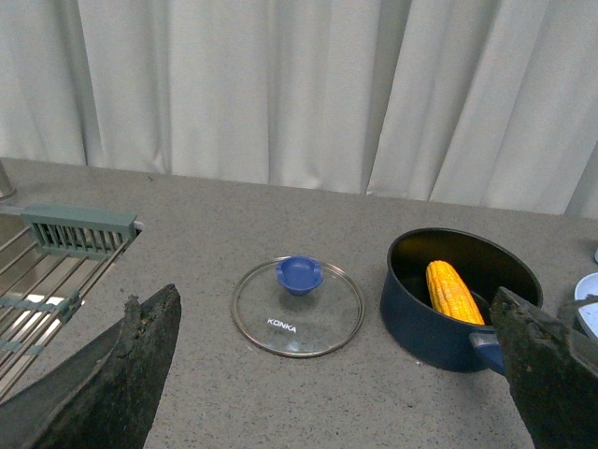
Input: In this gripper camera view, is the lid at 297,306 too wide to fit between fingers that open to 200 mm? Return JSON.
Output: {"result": false}
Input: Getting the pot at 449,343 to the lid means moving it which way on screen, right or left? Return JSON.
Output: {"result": "left"}
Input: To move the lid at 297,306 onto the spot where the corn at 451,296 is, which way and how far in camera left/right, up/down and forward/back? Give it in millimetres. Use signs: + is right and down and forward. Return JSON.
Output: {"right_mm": 176, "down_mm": -21, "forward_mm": -54}
